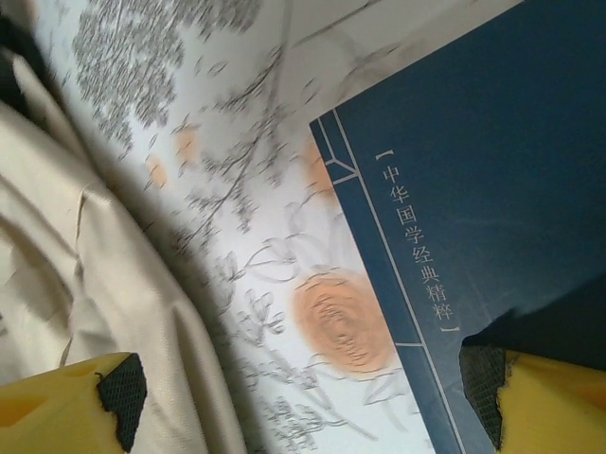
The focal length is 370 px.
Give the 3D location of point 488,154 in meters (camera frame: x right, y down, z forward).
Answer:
(0.040, -0.016, 0.080)

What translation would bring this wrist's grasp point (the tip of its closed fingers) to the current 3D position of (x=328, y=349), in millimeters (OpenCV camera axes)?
(7, 9, 41)

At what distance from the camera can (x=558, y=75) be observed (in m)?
0.070

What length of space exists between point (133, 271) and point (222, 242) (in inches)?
1.56

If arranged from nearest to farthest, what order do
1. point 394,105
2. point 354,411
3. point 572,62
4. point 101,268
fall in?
1. point 572,62
2. point 394,105
3. point 354,411
4. point 101,268

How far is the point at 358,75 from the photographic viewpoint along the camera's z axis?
0.096 metres

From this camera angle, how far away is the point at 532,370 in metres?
0.075

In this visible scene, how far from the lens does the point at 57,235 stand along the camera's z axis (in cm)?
19.4

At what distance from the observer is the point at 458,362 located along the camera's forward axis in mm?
98

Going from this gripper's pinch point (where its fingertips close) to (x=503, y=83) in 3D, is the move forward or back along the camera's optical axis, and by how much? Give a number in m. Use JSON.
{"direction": "back", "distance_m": 0.018}

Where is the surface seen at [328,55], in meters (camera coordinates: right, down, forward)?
(0.006, -0.046, 0.099)

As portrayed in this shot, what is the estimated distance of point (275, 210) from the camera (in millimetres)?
128

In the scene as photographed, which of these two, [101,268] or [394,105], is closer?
[394,105]

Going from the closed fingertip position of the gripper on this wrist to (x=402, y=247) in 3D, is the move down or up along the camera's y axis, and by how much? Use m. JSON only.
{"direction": "up", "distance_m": 0.030}

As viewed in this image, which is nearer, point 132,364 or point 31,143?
point 132,364

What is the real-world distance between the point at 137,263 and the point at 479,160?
0.134 metres

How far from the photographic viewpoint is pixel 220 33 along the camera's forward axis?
11.9 cm

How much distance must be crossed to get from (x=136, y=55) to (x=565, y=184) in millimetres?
154

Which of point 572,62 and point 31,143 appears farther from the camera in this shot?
point 31,143

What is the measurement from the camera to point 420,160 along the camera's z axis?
0.290 feet

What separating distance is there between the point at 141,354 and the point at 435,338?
0.118 metres

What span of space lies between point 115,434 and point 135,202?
0.414 ft

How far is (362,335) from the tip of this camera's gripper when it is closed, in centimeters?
3.4

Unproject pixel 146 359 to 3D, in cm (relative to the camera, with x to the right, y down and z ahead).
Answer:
(-6.5, 5.5, 15.0)

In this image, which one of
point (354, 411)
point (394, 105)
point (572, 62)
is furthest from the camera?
point (354, 411)

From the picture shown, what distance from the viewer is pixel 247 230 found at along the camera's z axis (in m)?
0.140

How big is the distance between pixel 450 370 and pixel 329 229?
0.053 meters
